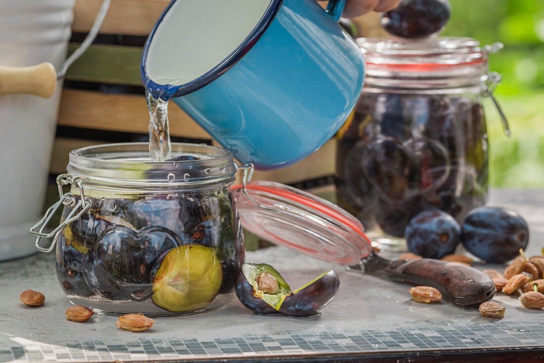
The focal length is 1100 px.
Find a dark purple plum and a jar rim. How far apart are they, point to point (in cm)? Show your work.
Dark purple plum: pixel (279, 293), depth: about 68.8 cm
Jar rim: pixel (150, 170), depth: about 66.4 cm
Offset in the image plane: about 10.9 cm
Depth offset = 68.8 - 66.4 = 2.4 cm
Distance = sqrt(offset in the image plane^2 + depth offset^2) = sqrt(10.9^2 + 2.4^2) = 11.2 cm
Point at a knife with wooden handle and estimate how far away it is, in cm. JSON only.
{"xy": [435, 277], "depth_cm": 72.8}
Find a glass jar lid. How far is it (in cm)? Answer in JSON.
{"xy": [425, 62], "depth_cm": 83.6}
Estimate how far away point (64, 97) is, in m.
0.866
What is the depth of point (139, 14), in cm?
82.6
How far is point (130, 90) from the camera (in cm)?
85.1
